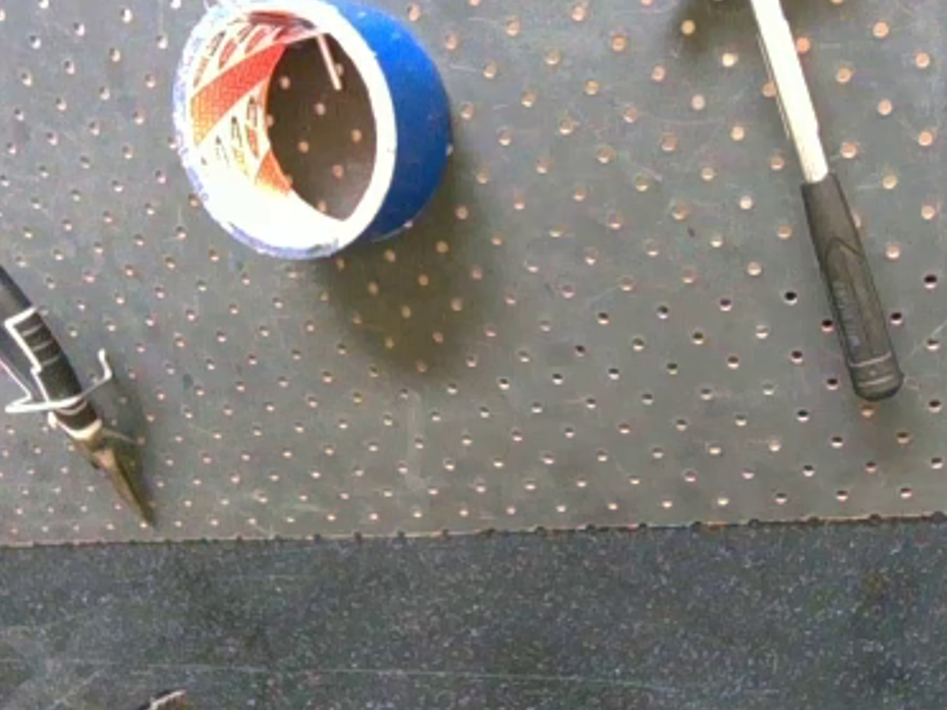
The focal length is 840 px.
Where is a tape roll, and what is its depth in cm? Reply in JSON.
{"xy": [271, 19], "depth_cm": 29.3}
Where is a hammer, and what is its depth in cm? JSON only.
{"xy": [841, 258], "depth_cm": 30.5}
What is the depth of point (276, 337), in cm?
39.8
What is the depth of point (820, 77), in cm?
28.9
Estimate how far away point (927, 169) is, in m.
0.293
